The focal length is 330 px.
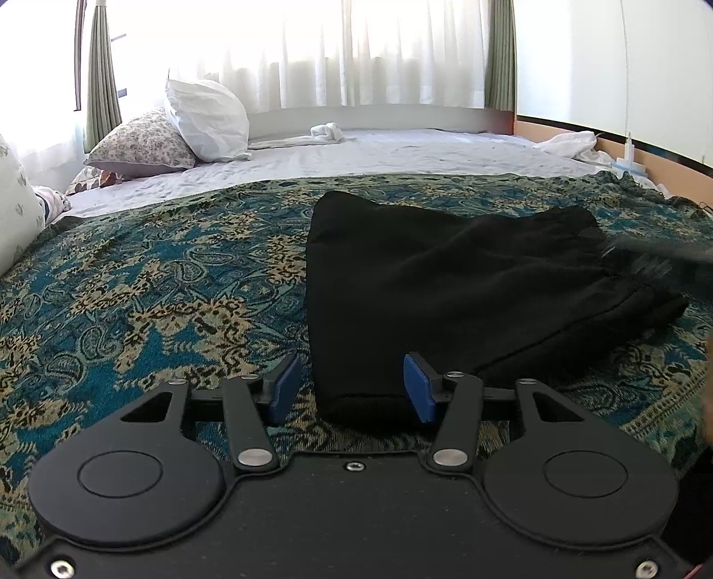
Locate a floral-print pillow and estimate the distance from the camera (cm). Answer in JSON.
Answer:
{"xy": [143, 143], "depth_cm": 85.4}

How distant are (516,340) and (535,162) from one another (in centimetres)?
89.7

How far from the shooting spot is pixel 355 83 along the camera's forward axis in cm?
146.1

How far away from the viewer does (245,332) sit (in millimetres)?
216

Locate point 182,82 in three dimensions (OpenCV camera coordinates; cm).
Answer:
(-54.2, -62.1, 79.7)

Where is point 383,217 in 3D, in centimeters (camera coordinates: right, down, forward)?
(2.7, -6.2, 31.9)

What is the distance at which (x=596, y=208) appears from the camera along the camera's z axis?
457 mm

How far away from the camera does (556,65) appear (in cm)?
107.2

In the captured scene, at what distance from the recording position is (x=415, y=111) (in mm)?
1583

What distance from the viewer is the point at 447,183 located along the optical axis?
0.579 meters

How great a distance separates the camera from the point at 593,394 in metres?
0.152

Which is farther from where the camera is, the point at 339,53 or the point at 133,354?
the point at 339,53

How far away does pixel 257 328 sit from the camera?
221mm

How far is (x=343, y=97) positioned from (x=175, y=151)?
3.034ft

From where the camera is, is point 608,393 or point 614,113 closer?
point 608,393

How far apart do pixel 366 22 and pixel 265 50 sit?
0.525 m

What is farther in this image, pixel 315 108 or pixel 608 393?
pixel 315 108

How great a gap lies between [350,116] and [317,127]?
43.9cm
